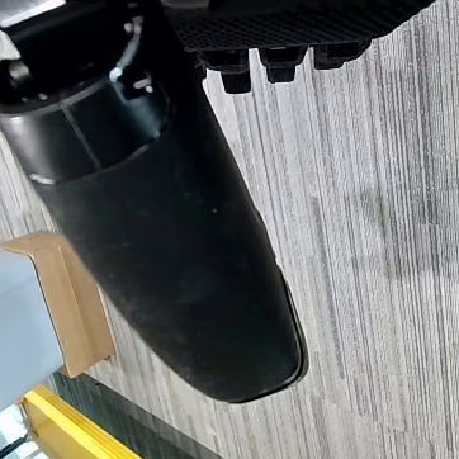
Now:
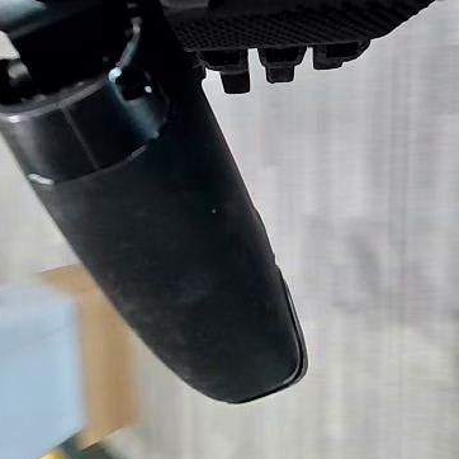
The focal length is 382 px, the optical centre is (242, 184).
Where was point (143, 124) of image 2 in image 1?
on the gripper
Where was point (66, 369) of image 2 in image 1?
[36, 315]
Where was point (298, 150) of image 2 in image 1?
hidden
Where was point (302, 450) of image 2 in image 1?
hidden
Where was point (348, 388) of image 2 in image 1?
hidden
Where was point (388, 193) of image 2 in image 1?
[250, 114]
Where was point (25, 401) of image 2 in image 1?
[3, 345]
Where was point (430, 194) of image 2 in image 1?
[276, 109]
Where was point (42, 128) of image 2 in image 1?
on the gripper
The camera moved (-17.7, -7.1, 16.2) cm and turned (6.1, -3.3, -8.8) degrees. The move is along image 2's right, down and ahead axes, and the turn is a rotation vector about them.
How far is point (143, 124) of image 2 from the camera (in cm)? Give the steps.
Match in image 1: it moves with the camera, so can't triangulate
Depth ~ 6.1 cm
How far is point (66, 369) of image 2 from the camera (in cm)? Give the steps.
Match in image 1: (36, 315)
Lens distortion: small
Corrected for the turn = (36, 315) rotated by (-6.1, 3.3, 8.8) degrees = (36, 325)
Parallax in y = 325 - 369 = -44 px
Pixels from centre = 325 - 184 = 141 px
Depth = (focal length * move down - pixels from centre * move ahead) / parallax = (382 * (-7.1) - 141 * 16.2) / (-44) = (-2712.2 - 2284.2) / (-44) = -4996.4 / (-44) = 113.6 cm
